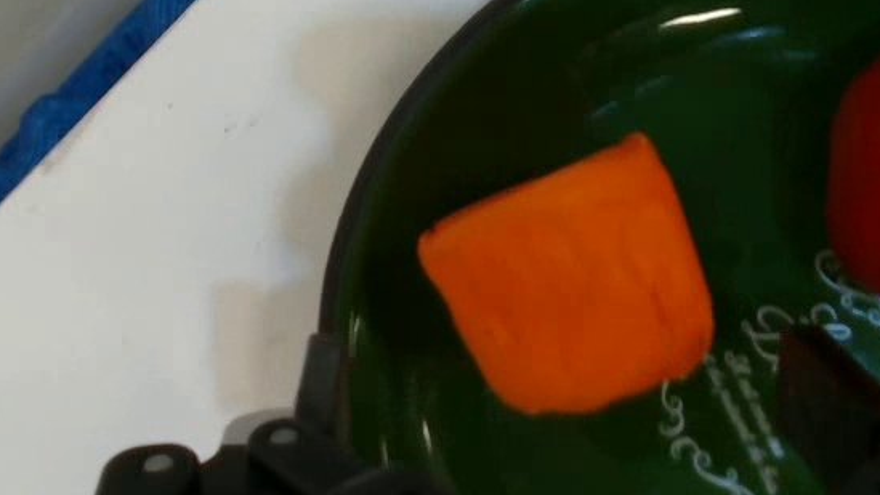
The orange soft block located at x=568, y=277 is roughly 2.1 inches across.
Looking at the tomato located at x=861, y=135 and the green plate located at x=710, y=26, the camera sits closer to the tomato.
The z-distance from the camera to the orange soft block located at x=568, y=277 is 8.0 inches.
